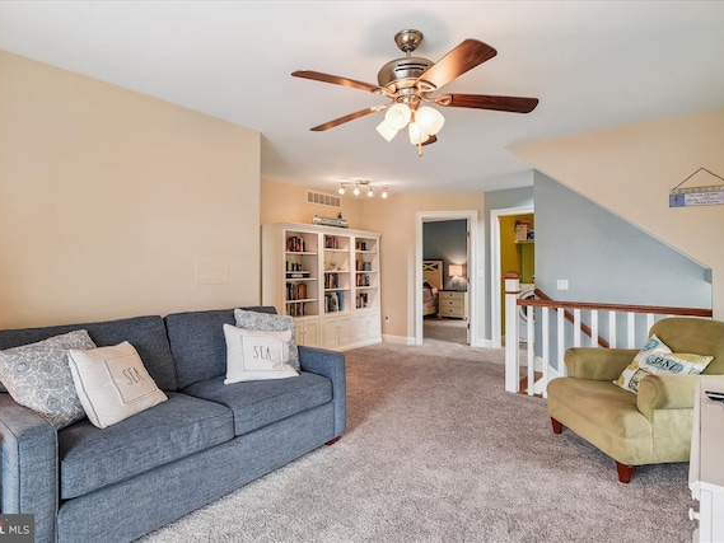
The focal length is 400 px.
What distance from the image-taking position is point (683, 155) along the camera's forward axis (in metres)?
3.14

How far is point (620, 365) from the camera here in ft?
9.15

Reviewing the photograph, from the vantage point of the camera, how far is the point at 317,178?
5211 mm

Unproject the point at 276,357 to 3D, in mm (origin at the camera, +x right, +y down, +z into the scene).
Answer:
(-565, 570, 2606)

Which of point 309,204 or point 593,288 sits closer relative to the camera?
point 593,288

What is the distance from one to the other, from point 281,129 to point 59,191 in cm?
170

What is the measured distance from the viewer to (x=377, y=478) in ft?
7.38

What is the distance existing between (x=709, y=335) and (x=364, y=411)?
240 cm

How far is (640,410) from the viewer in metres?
2.22

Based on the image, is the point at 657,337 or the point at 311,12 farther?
the point at 657,337

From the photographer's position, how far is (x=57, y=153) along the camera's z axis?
2293 millimetres

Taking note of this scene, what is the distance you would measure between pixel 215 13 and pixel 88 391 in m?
1.83

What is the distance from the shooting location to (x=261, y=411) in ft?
7.25

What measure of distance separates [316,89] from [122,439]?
2.24 m

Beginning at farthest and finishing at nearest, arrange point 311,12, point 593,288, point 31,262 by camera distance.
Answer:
point 593,288, point 31,262, point 311,12

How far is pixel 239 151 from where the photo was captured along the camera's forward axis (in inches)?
129

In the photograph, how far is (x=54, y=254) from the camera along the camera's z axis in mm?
2268

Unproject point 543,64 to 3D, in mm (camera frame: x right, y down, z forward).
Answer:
(1054, -1204, 2326)

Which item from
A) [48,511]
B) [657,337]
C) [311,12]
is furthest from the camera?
[657,337]

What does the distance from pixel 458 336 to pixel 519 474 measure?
4844 millimetres

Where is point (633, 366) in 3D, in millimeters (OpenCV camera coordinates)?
(1750, 616, 2605)

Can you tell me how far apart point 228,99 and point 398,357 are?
3818mm

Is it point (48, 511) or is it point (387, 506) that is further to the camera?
point (387, 506)
